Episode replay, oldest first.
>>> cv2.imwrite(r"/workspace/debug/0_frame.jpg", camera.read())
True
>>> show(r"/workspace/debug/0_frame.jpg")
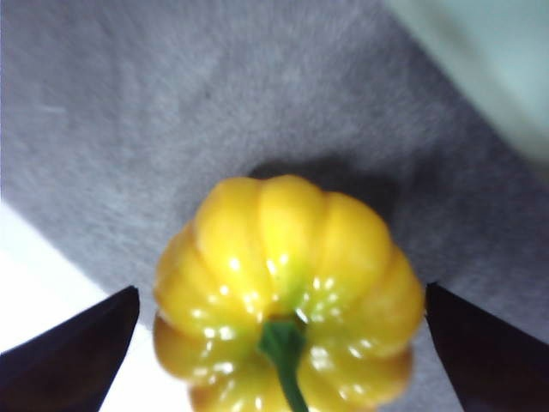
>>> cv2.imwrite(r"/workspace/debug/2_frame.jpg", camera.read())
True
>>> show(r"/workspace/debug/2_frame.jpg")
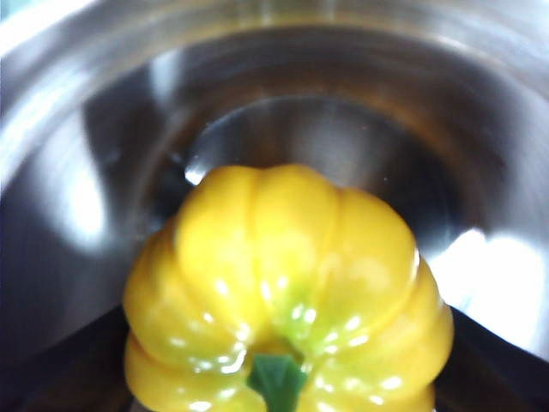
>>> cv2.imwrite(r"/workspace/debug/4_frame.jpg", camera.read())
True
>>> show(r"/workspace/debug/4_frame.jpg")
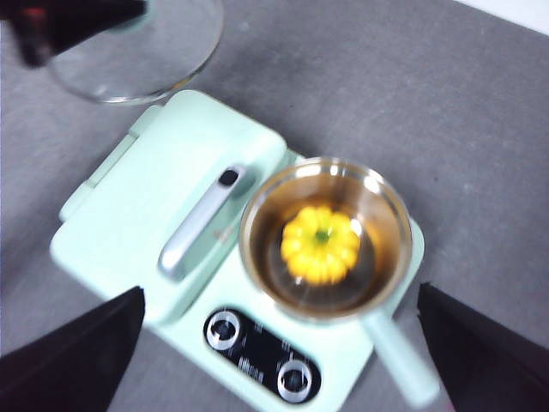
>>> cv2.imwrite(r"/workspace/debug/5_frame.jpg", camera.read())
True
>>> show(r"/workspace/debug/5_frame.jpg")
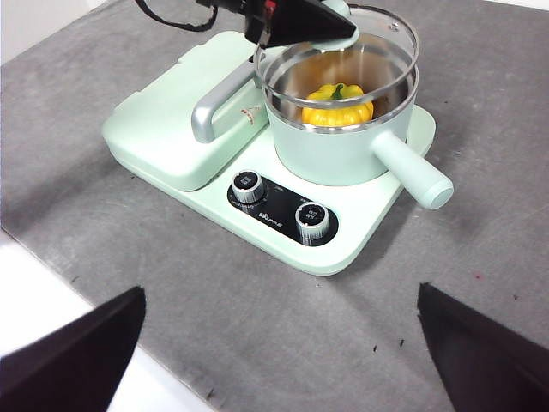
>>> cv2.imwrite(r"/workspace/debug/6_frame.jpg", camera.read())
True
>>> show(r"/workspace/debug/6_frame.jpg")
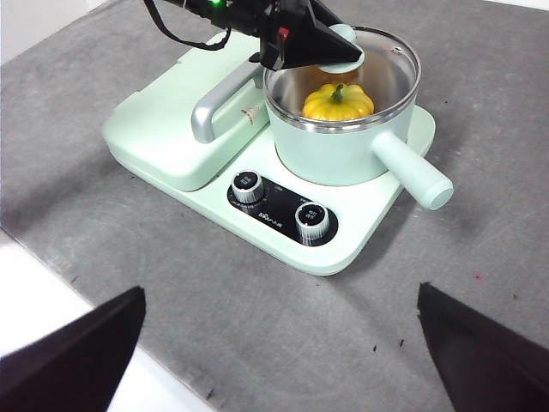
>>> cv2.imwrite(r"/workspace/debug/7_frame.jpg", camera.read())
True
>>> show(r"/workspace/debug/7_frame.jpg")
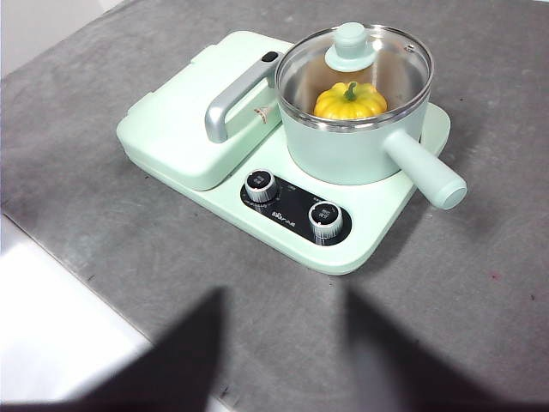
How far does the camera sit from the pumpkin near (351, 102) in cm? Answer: approx. 41.9 centimeters
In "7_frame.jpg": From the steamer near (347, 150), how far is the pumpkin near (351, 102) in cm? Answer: approx. 7.4 centimeters
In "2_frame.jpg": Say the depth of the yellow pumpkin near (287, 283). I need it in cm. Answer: approx. 7.2 centimeters
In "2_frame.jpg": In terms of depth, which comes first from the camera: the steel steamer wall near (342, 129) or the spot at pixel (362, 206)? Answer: the spot at pixel (362, 206)
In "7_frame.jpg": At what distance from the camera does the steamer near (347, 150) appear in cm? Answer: approx. 37.5 centimeters
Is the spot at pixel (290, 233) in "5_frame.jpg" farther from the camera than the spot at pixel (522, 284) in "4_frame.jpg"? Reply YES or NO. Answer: NO
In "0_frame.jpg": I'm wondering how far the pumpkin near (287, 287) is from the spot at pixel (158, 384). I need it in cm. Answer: approx. 10.1 centimeters
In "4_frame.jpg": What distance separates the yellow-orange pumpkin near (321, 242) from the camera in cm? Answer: approx. 37.3 centimeters
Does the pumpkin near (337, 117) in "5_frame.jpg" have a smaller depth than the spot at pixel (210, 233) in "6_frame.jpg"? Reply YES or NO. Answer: YES
